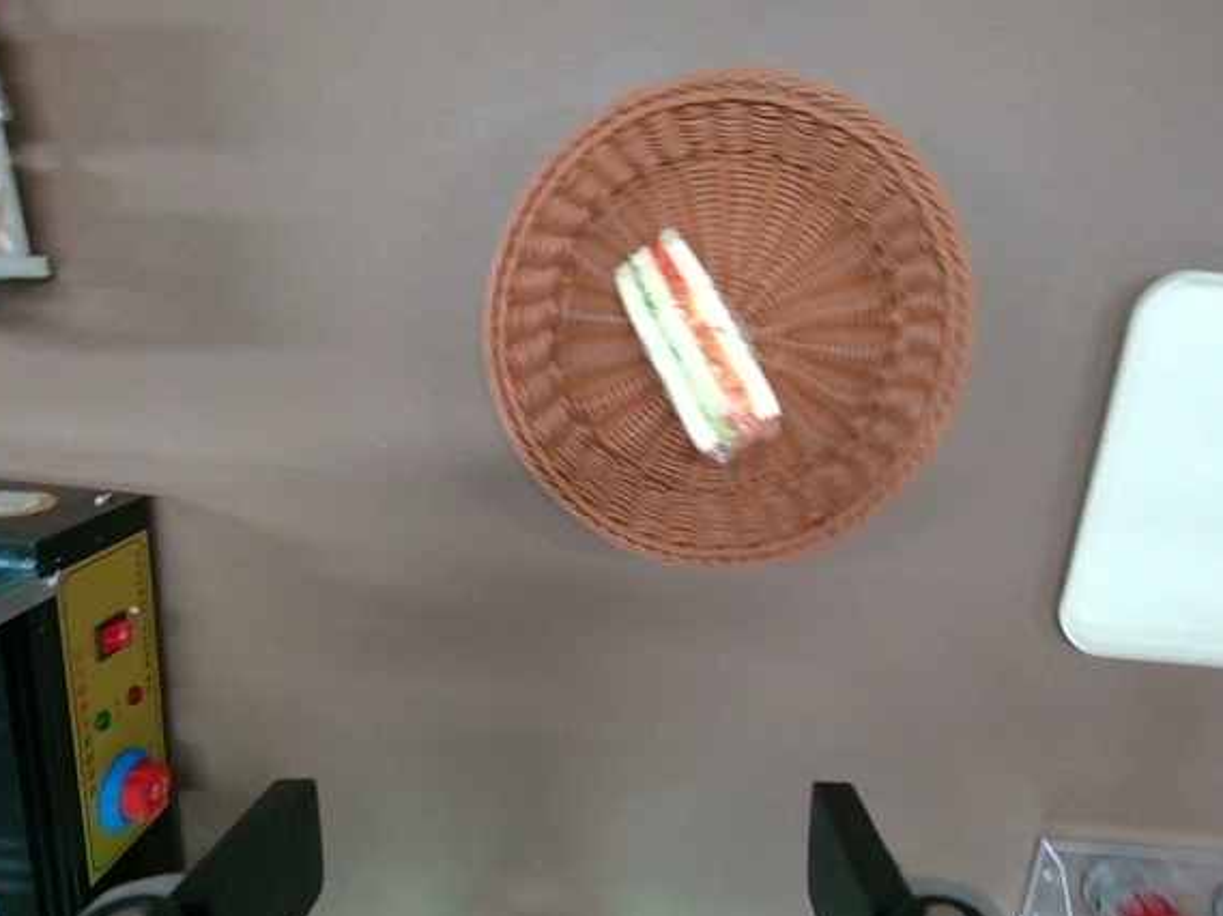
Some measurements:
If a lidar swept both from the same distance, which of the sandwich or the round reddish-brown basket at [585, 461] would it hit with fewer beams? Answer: the sandwich
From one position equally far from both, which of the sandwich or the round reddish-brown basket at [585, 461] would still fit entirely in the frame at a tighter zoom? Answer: the sandwich
